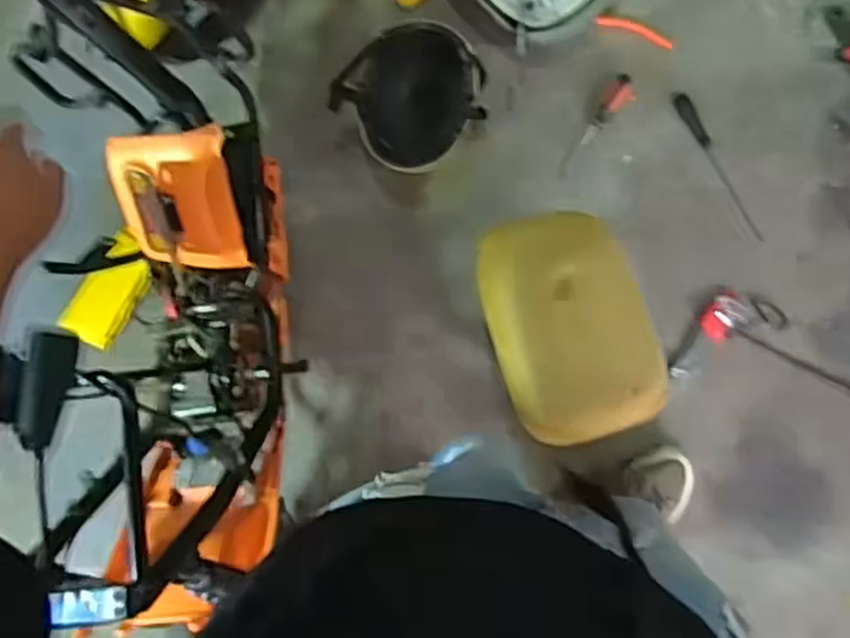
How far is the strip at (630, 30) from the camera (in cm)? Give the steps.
Edges: (596, 17), (673, 43)
Real size ~ 15.1 cm
Size in the image = sqrt((673 - 596)**2 + (43 - 17)**2) = 81 px
Focal length ~ 790 px
Depth = focal length * real size / size in the image = 790 * 15.1 / 81 = 147.3 cm
